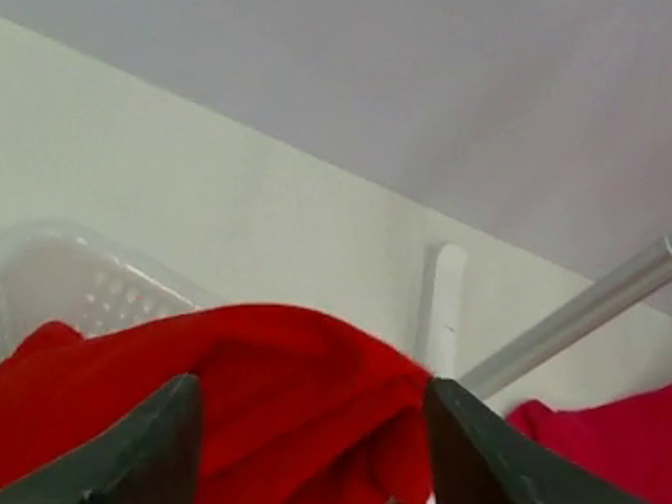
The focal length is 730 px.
What is the distance between the camera and the surface at (652, 216)? Report lengths in cm. Answer in JSON. -> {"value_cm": 72.1}
What's the distance to the surface at (585, 66) from the camera position? Report lengths in cm. Answer in JSON. -> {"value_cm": 61.0}
how far between the surface at (192, 166) and the surface at (201, 49)
Report lengths in cm. Answer in JSON. -> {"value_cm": 10.2}
Let me know the depth of the surface at (201, 49). Report lengths in cm. Answer in JSON. -> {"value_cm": 64.3}
Tell me the distance between the camera and the surface at (190, 296). Report lengths in cm. Answer in JSON. -> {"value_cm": 42.6}
Taking 100 cm as the threshold, is the surface at (192, 166) beyond it from the camera? Answer in JSON. -> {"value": false}
